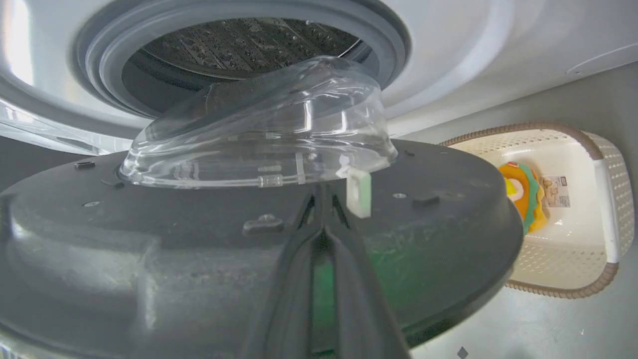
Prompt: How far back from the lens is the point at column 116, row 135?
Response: 34.9 cm

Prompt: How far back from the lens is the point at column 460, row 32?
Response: 20.7 cm

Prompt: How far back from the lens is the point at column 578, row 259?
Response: 35.8 cm

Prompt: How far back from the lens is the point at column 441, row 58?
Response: 25.4 cm

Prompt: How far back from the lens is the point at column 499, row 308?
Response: 53.8 cm

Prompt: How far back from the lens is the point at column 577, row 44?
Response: 21.8 cm

